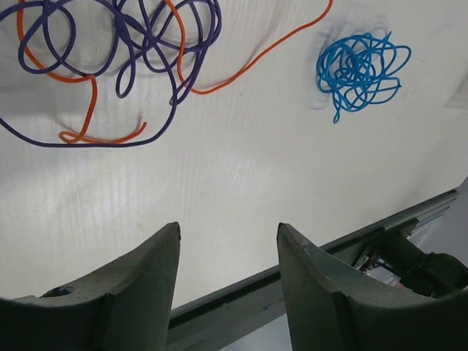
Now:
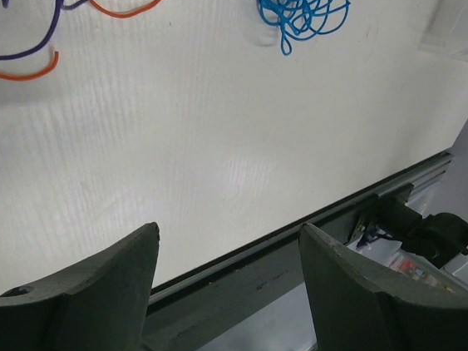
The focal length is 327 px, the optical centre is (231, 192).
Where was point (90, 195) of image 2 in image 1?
[143, 233]
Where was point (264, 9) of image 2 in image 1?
[322, 80]
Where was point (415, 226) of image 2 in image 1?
[415, 264]
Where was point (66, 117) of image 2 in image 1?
[139, 171]
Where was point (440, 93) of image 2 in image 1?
[457, 142]
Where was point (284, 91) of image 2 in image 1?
[323, 145]
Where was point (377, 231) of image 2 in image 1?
[378, 260]
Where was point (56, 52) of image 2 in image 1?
[145, 123]
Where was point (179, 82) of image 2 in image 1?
[237, 141]
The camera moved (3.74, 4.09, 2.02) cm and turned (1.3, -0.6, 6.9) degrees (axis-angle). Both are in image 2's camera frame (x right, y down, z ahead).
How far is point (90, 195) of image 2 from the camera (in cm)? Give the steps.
Match in image 1: (143, 233)
Lens distortion: small
With the camera's turn undone = (143, 233) rotated by (-1.3, 0.6, -6.9) degrees = (152, 251)
Shift in x = 152 − 90 = 62 px
Pixels from centre = 152 − 231 = -79 px
Depth = (focal length × move right − pixels from centre × move ahead) / shift = (327 × 3.74 − (-79) × 2.02) / 62 = (1222.98 − (-159.58)) / 62 = 1382.56 / 62 = 22.3 cm
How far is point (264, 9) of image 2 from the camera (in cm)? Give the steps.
Match in image 1: (322, 80)
Lens distortion: small
With the camera's turn undone = (322, 80) rotated by (-1.3, 0.6, -6.9) degrees = (311, 78)
Shift in y = 78 − 9 = 69 px
Pixels from centre = 78 − 192 = -114 px
Depth = (focal length × move down − pixels from centre × move ahead) / shift = (327 × 4.09 − (-114) × 2.02) / 69 = (1337.43 − (-230.28)) / 69 = 1567.71 / 69 = 22.7 cm
